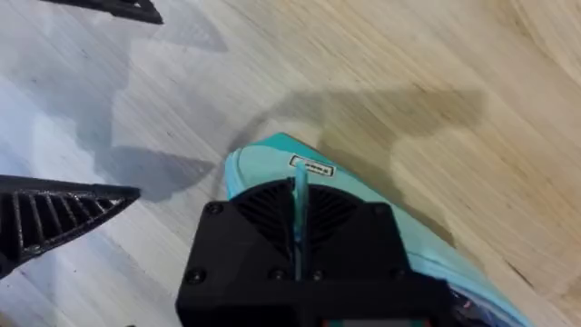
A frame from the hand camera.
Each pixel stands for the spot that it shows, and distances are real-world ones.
The distance from pixel (364, 115) to pixel (461, 183) is 0.097 m.
The depth of pixel (179, 151) is 0.291 m.
Pixel (115, 28) is at a depth of 0.286 m.
The distance between the lens and pixel (253, 73) is 0.279 m.
